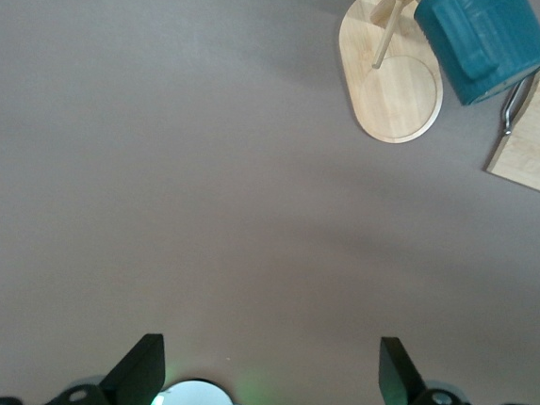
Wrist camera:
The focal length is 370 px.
Q1. Estimate the left/right move needed to align the gripper with the point at (482, 32). (Unit: m)
A1. Right: 0.154 metres

Q2. camera image wise should i go up or down to be aiming at the point at (482, 32)
A2. Up

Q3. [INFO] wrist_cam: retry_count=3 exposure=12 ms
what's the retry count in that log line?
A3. 3

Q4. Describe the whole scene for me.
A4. The camera looks down on a mostly empty grey surface, with two black gripper fingers at the bottom edge. A teal object and light wooden pieces are grouped at the top right. A white rounded object is partly visible at the bottom, between the fingers.

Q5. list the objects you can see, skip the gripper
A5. oval wooden piece with a peg, teal item, wooden board with metal handle, white rounded object

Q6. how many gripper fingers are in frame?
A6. two

